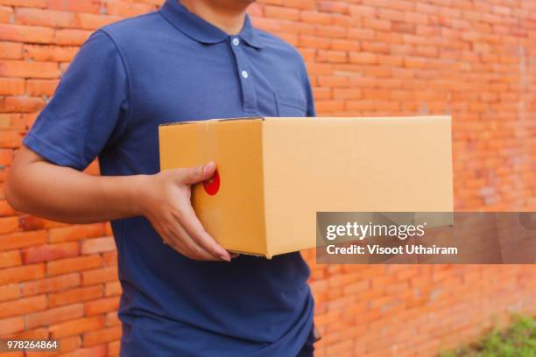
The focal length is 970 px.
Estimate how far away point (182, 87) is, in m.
1.65
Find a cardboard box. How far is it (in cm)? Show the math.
Position in the image: (309, 174)
Endpoints: (162, 169), (451, 164)
Apparent span = √((451 - 162)² + (169 - 164)²) = 289 px
Real span ≈ 45.0 cm
Depth = focal length · real span / apparent span = 970 · 45.0 / 289 = 151.0 cm
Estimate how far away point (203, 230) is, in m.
1.49
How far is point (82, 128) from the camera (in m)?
1.58
